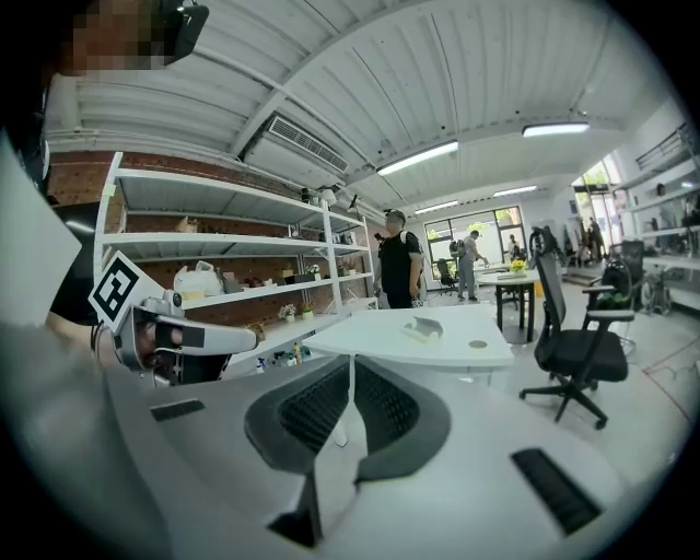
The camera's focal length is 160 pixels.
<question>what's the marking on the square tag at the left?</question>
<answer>It has a black and white fiducial-style pattern with a thick black border.</answer>
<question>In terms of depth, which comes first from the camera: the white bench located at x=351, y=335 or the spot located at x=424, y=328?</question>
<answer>the spot located at x=424, y=328</answer>
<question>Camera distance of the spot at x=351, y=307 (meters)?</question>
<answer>2.23 meters</answer>
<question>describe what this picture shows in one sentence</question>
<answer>A fisheye wrist view of a bright workshop with white shelves against a brick wall, white tables, an office chair and a few people standing in the background.</answer>
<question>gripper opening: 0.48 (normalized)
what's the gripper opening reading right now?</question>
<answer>0.48 normalized</answer>
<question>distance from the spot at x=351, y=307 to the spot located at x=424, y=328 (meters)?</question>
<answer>1.64 meters</answer>
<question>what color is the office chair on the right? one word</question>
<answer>Black</answer>
